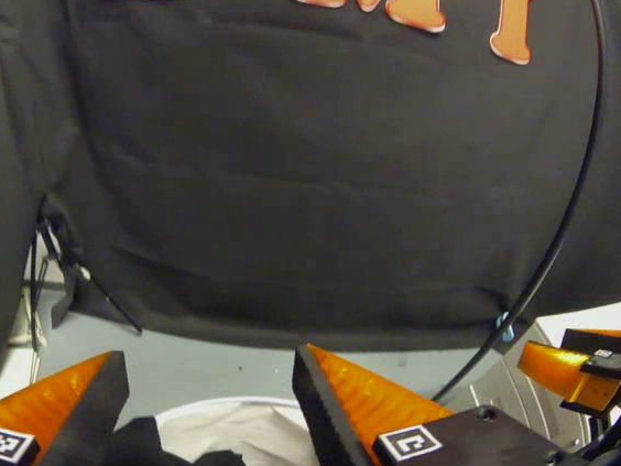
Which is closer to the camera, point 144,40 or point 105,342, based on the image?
point 144,40

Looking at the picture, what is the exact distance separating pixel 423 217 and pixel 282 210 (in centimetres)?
36.0

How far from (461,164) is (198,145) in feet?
2.10

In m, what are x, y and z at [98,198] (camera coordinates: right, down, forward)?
(-0.554, -0.097, 0.802)

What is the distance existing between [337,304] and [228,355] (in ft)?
1.19

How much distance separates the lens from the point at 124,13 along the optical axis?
1.800ft

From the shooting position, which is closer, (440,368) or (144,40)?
(144,40)

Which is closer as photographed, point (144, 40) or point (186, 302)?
point (144, 40)

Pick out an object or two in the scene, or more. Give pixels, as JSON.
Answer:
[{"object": "white laundry hamper", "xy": [276, 451]}]

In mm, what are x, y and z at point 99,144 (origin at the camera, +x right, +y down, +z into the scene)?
(-504, -243, 717)

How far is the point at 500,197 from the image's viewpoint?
87.8 centimetres

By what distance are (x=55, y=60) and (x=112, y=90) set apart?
212 mm

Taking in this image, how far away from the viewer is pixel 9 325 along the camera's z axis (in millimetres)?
657

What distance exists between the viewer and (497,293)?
108.0cm

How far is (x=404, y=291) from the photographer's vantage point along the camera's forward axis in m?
0.99

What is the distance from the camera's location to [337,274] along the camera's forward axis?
3.062ft

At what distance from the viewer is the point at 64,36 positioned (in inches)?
22.05

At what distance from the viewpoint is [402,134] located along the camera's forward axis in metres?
0.76
